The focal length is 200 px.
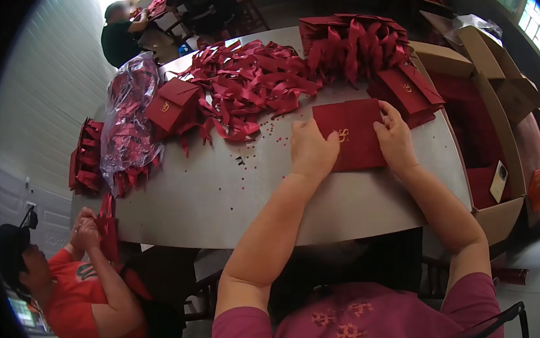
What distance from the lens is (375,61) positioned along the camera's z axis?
38.5cm

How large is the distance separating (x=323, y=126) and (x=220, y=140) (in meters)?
0.240

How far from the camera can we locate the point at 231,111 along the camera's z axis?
44.9cm

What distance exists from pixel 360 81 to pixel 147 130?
1.932 feet

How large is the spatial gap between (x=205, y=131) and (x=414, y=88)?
1.690ft

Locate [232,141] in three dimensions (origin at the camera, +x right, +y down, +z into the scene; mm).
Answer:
(-86, -64, 447)

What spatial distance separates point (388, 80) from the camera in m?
0.366

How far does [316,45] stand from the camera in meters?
0.373

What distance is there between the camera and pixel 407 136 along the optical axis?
27.8 cm

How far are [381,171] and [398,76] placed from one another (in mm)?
245

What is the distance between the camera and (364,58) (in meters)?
0.385

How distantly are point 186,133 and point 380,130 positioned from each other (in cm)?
45.8

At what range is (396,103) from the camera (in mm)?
354

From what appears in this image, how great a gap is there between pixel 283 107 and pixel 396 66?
31.5 cm

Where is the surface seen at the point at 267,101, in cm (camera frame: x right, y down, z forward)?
(-0.9, -15.8, 44.7)

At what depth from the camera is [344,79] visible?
17.22 inches

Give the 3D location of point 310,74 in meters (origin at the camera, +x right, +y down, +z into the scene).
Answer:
(0.094, -0.233, 0.437)

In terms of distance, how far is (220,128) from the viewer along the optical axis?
1.465ft
